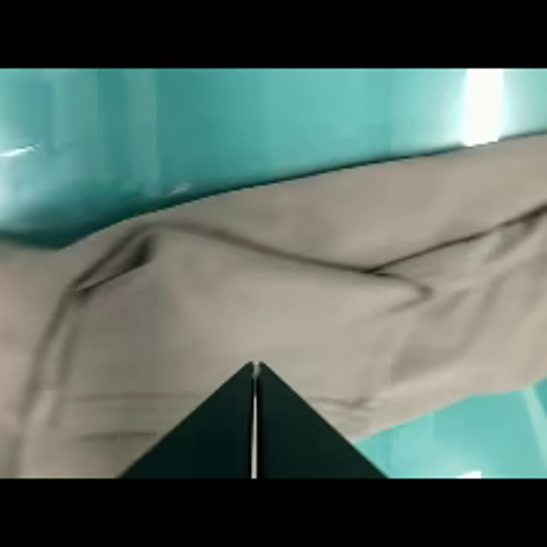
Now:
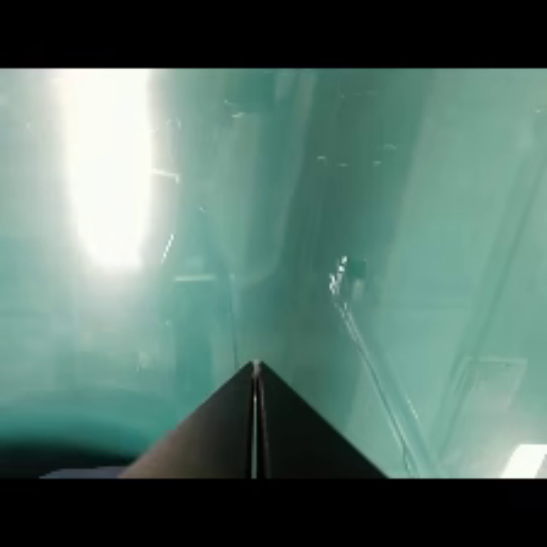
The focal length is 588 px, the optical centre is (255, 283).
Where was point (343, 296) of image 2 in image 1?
hidden
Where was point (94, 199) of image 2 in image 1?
out of view
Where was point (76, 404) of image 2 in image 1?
out of view
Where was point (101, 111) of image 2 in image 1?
out of view
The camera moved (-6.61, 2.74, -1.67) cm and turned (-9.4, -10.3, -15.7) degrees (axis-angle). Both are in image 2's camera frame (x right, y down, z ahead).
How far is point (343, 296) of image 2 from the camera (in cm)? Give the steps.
Same point in image 1: hidden, so can't triangulate
Depth by eye ≈ 38.3 cm
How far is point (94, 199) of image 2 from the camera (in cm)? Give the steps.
Same point in image 1: out of view, so can't triangulate
Depth by eye ≈ 34.2 cm
